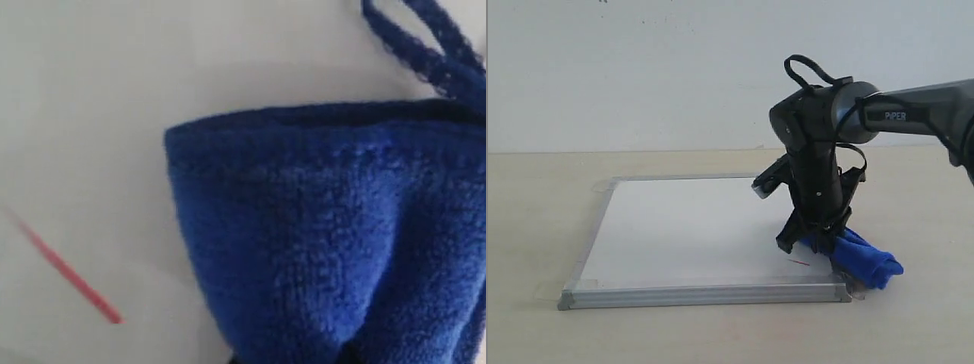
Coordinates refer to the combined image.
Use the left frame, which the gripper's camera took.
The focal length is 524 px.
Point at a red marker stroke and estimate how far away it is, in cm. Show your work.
Pixel: (68, 274)
Edge pixels: (5, 212), (120, 321)
Apparent span = sqrt((120 - 5)^2 + (321 - 212)^2) = 158 px
Actual span: about 3.7 cm
Depth = focal length * actual span / apparent span = 524 * 3.7 / 158 = 12.3 cm
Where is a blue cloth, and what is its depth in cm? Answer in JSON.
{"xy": [351, 246], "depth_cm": 8.8}
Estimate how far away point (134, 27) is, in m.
0.103
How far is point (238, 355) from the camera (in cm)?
9.4
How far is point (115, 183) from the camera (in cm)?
11.6
